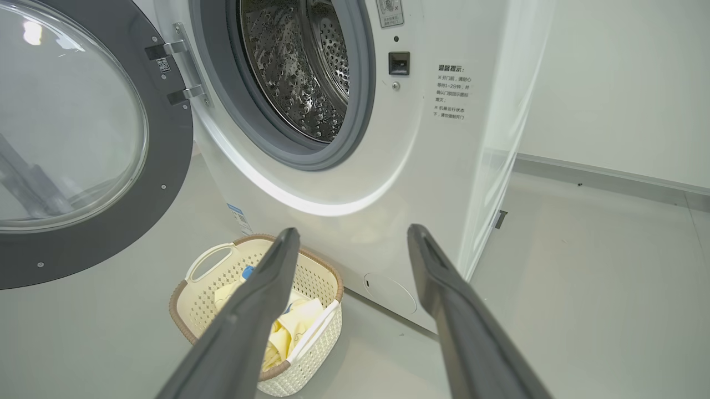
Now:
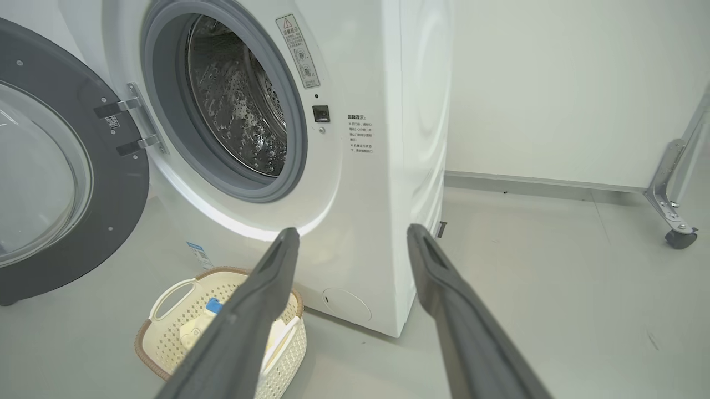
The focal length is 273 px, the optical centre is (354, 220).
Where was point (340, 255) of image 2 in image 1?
[392, 240]
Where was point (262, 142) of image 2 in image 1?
[310, 103]
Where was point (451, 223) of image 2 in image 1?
[512, 213]
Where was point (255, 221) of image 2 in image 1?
[300, 191]
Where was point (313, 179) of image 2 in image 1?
[373, 148]
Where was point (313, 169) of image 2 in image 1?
[375, 136]
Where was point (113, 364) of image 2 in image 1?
[150, 318]
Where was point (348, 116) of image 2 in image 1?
[439, 67]
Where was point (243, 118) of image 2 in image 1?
[293, 75]
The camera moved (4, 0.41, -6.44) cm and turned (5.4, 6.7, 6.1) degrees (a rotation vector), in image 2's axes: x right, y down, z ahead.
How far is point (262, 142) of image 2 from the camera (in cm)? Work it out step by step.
Match in image 1: (310, 103)
Lens distortion: small
Without the rotation = (310, 103) rotated by (-5.4, -6.7, -6.1) degrees = (268, 136)
Shift in x = 268 − 262 = 6 px, too small to triangulate
Depth ≈ 60.7 cm
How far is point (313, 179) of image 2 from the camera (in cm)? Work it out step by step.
Match in image 1: (373, 148)
Lens distortion: small
Without the rotation = (373, 148) rotated by (-5.4, -6.7, -6.1) degrees = (335, 175)
Shift in x = 335 − 313 = 22 px
Pixels from centre = 335 − 354 = -19 px
Depth = (focal length × move right − pixels from centre × move ahead) ÷ shift = (273 × 4 − (-19) × (-6.44)) ÷ 22 = (1092 − 122.36) ÷ 22 = 969.64 ÷ 22 = 44.1 cm
